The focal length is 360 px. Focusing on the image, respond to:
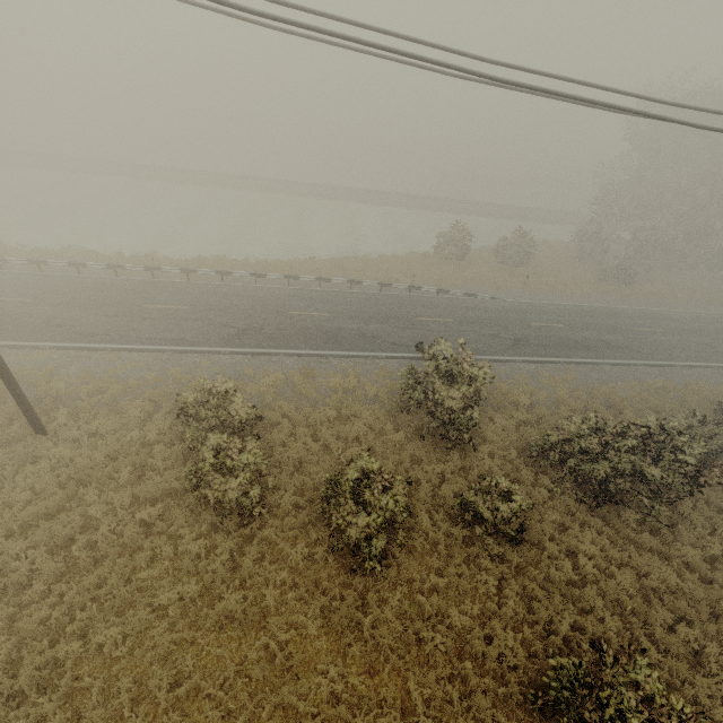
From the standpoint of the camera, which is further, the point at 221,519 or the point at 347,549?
the point at 347,549

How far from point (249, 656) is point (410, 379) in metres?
9.34

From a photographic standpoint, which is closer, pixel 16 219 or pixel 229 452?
pixel 229 452

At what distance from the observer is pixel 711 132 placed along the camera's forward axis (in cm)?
3020

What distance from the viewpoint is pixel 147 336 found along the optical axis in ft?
55.2

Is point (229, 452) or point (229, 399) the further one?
point (229, 399)

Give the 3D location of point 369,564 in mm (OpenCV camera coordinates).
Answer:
(210, 5027, 8961)

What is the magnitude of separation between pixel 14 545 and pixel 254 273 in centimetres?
1659

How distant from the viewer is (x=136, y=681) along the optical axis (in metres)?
7.52

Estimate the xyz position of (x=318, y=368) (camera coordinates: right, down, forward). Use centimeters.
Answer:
(-200, 34, 1666)

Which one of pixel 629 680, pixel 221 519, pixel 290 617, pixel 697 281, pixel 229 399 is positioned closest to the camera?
pixel 629 680

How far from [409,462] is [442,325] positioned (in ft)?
33.3

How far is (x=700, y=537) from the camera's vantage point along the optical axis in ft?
38.5

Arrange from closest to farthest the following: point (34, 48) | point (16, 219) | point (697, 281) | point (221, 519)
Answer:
point (221, 519), point (16, 219), point (697, 281), point (34, 48)

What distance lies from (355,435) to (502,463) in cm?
560

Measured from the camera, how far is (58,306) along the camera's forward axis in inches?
703

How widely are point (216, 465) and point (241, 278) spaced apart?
55.0 ft
